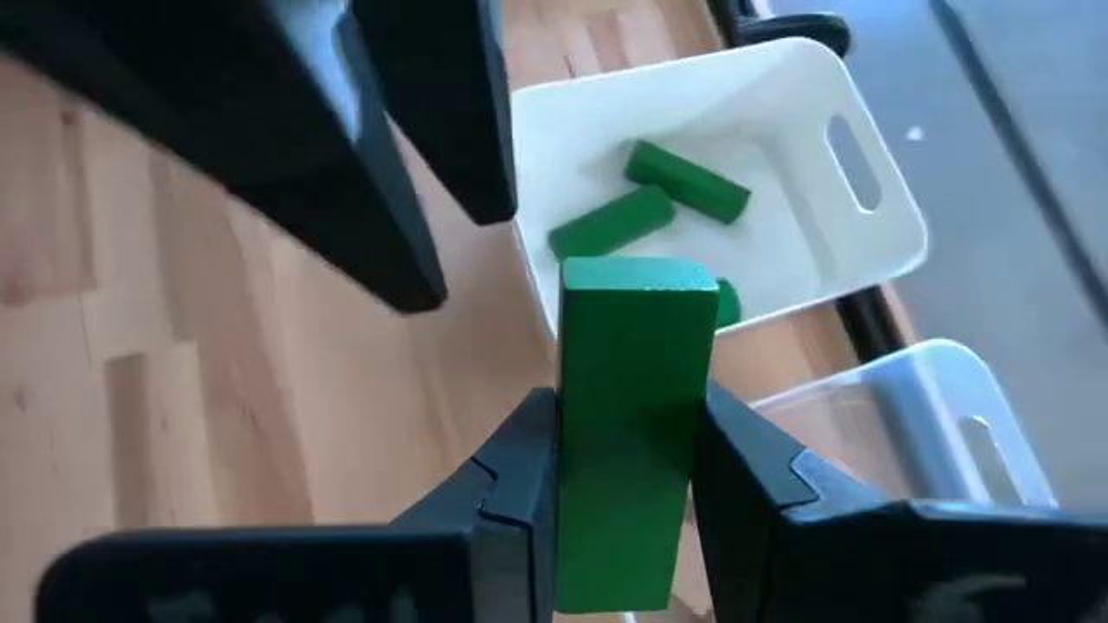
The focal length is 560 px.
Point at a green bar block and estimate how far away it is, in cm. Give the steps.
Location: (641, 213)
Edges: (555, 253), (669, 198)
Apparent span = sqrt((669 - 555)**2 + (253 - 198)**2) = 127 px
Physical span ~ 7.7 cm
Distance from the camera = focal length * physical span / apparent span = 560 * 7.7 / 127 = 34.0 cm
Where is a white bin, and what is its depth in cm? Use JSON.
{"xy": [736, 106], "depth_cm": 35.2}
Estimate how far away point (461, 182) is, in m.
0.139
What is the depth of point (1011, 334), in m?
1.378
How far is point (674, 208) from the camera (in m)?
0.336
